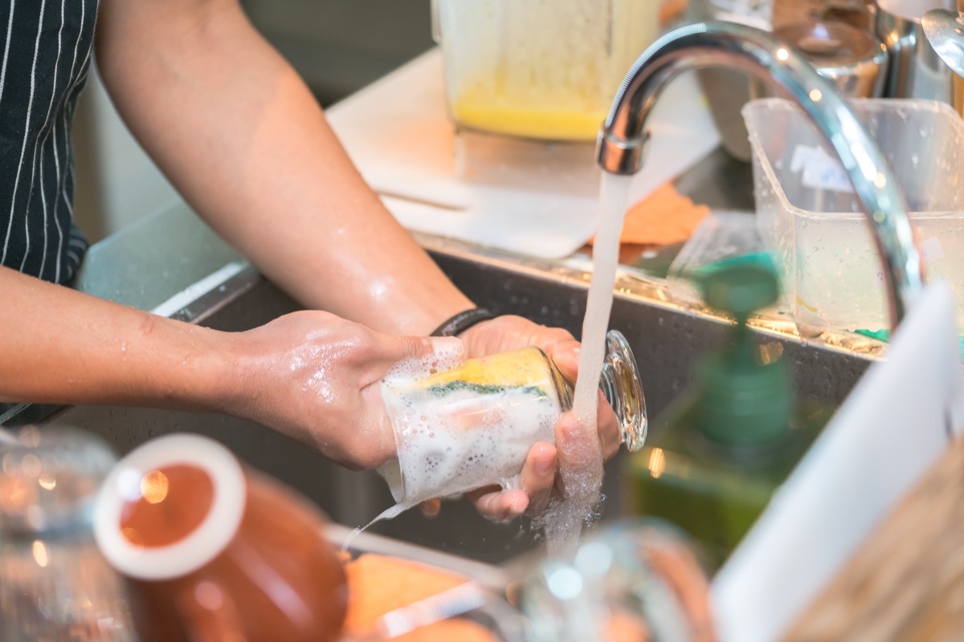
Wider than 32 millimeters? I mean the green soap dispenser at column 727, row 429.
Answer:
Yes
Report the longest visible dimension of the soapy glass at column 492, row 419.
Answer:
152 millimeters
Set the gripper width for the soapy glass at column 492, row 419: how wide is it?
Answer:
72 millimeters
